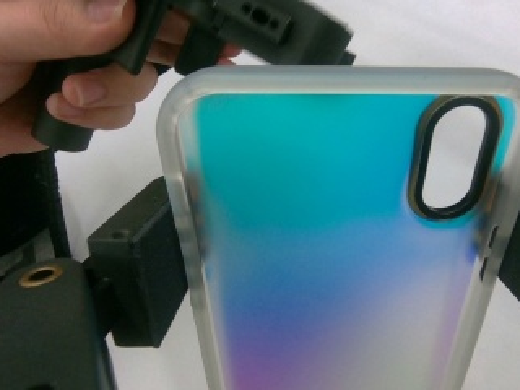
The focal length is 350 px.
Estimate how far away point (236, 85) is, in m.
0.065
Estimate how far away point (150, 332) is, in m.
0.072
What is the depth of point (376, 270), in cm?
8.0
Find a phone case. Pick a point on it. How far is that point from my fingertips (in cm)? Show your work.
Where the fingertips would meet: pixel (342, 215), depth ≈ 11.2 cm
Phone case: pixel (342, 270), depth ≈ 8.0 cm
Forward = object depth - fingertip depth = 8.0 - 11.2 = -3.2 cm
Right of the fingertips ≈ -0.3 cm
Down from the fingertips ≈ 1.1 cm
Straight-line distance = √(forward² + right² + down²) = √((-3.2)² + (-0.3)² + 1.1²) = 3.4 cm
